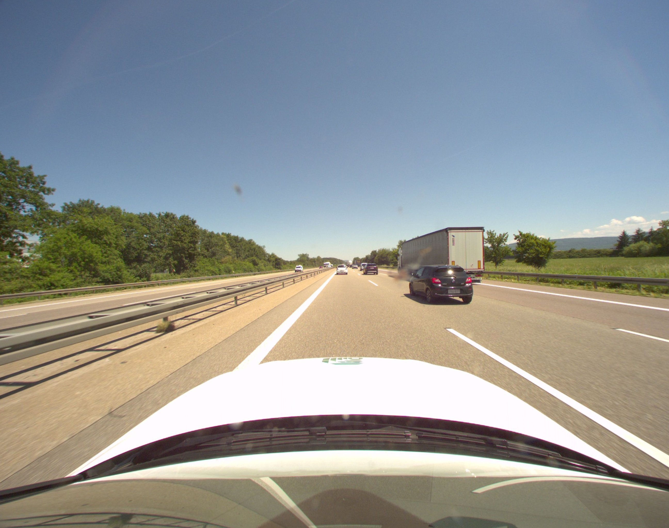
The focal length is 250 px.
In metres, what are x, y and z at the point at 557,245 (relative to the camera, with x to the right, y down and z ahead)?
(21.31, -1.66, 24.44)

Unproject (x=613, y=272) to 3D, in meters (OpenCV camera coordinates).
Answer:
(16.77, 0.63, 15.32)

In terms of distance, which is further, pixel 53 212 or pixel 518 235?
pixel 53 212

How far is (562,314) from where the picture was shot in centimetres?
725

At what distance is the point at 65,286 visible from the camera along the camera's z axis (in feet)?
72.7

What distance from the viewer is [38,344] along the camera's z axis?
3242 millimetres

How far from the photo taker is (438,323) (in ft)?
20.4

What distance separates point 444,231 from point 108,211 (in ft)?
167

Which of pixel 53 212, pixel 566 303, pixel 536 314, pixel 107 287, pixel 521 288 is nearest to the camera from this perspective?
pixel 536 314

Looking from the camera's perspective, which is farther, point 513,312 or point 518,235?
point 518,235

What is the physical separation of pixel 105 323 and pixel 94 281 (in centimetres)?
2978

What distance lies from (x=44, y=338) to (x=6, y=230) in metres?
46.4

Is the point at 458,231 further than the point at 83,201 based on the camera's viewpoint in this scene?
No

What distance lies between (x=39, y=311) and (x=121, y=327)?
1329 centimetres

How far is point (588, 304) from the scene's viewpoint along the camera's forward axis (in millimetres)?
8738

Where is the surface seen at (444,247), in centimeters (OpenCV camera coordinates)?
(762, -107, 1805)

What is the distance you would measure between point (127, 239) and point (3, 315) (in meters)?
34.8

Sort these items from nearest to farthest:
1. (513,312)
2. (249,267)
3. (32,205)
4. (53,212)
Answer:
(513,312) → (32,205) → (53,212) → (249,267)

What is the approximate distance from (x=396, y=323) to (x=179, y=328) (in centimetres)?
541

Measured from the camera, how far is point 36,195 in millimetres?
32695

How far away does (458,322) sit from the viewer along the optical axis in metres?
6.38

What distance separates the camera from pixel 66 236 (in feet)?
92.0

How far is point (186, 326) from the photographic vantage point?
6465 mm
